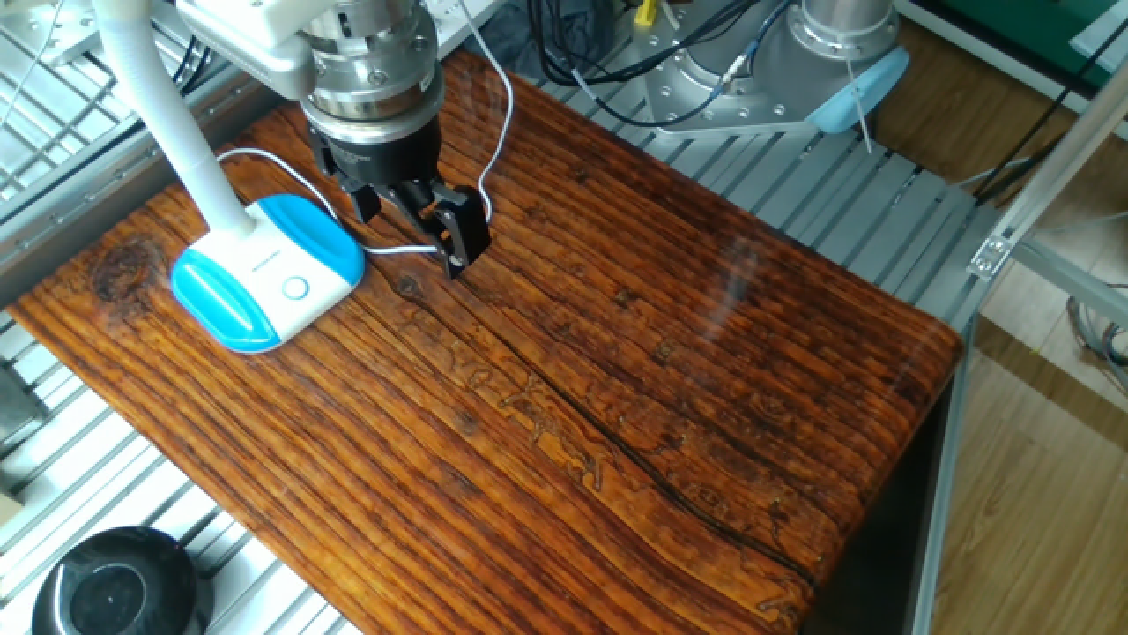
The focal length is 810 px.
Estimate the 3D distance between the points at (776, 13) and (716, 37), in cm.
8.0
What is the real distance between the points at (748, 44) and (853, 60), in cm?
13.1
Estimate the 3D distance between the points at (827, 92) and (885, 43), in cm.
7.2
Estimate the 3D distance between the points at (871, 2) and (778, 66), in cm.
13.9
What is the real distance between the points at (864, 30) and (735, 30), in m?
0.161
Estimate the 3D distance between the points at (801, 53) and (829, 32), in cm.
4.2
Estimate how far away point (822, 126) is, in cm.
89.7
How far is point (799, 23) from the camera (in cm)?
84.0
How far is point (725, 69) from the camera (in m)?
0.982
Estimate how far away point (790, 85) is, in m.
0.895
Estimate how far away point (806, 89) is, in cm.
87.9
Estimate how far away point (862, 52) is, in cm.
82.2
